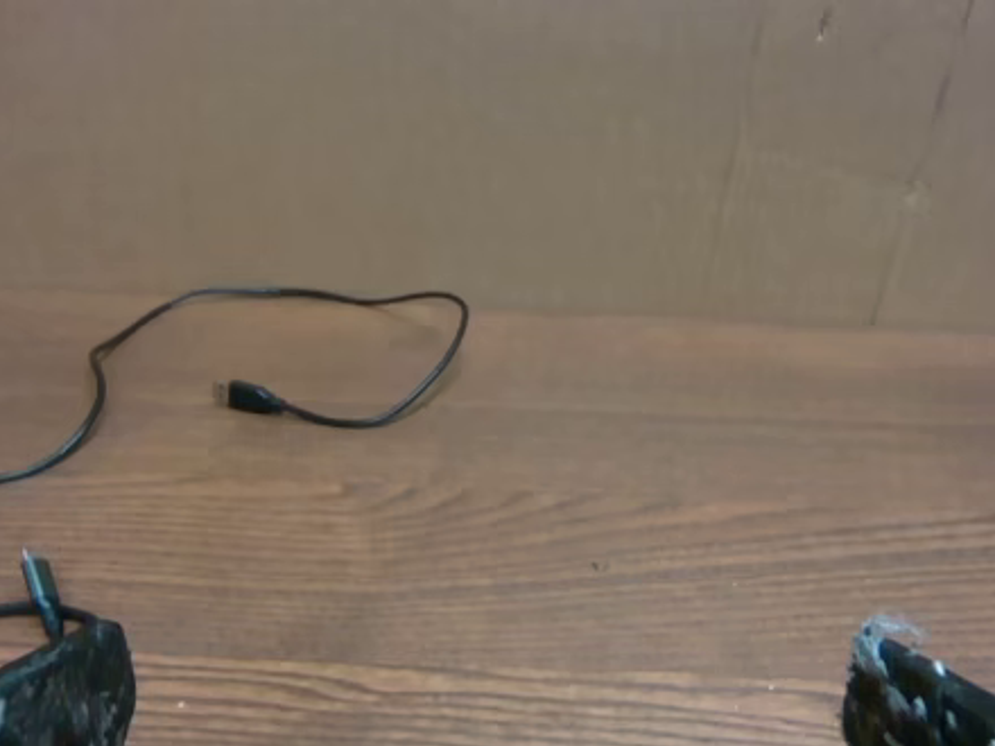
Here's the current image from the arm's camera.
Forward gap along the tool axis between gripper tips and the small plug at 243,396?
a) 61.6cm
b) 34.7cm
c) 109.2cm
b)

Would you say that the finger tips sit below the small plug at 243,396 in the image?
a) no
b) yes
b)

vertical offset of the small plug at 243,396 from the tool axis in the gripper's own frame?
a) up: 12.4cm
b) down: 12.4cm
b)

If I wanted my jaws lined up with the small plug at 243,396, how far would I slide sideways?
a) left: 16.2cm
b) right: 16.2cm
a)

